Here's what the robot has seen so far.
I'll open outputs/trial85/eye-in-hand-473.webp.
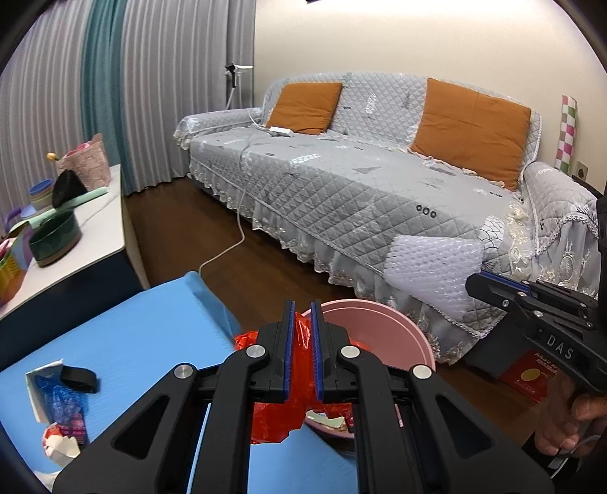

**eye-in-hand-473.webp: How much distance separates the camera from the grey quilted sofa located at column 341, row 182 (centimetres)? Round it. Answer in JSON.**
{"result_cm": 60}

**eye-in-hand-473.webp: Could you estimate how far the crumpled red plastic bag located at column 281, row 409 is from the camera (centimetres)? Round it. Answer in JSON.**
{"result_cm": 9}

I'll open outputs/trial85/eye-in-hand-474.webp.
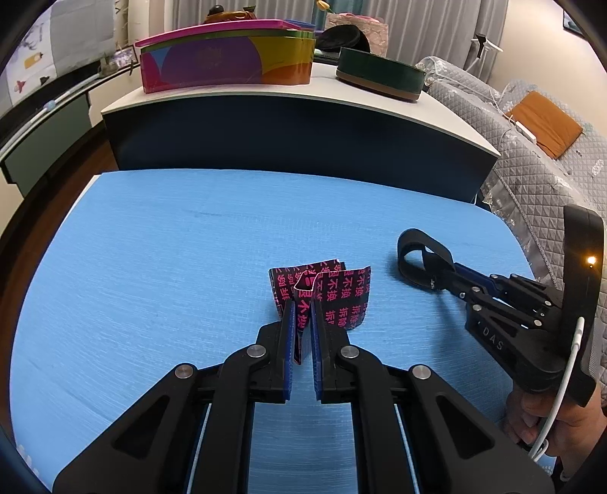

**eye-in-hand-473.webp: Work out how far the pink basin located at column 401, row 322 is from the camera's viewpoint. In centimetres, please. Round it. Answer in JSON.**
{"result_cm": 38}

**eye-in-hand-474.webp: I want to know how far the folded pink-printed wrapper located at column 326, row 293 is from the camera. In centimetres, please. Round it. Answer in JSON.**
{"result_cm": 14}

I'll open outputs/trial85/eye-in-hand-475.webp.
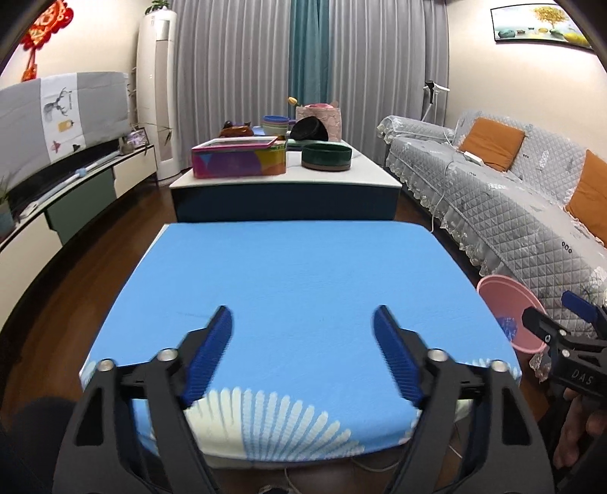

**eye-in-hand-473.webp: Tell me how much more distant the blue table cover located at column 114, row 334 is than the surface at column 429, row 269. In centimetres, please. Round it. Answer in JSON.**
{"result_cm": 10}

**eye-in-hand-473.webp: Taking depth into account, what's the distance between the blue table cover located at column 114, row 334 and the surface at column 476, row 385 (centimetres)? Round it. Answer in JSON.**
{"result_cm": 90}

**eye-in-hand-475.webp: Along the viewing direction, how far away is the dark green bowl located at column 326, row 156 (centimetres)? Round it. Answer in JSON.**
{"result_cm": 58}

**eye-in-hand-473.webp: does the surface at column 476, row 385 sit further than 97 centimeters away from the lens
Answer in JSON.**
{"result": false}

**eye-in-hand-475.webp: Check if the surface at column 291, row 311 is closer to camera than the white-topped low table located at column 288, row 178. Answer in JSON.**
{"result": true}

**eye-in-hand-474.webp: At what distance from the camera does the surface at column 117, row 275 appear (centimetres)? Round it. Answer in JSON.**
{"result_cm": 17}

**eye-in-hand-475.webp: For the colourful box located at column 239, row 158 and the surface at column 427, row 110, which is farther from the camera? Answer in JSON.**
{"result": "surface at column 427, row 110"}

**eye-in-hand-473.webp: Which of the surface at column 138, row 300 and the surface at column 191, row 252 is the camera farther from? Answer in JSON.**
{"result": "surface at column 191, row 252"}

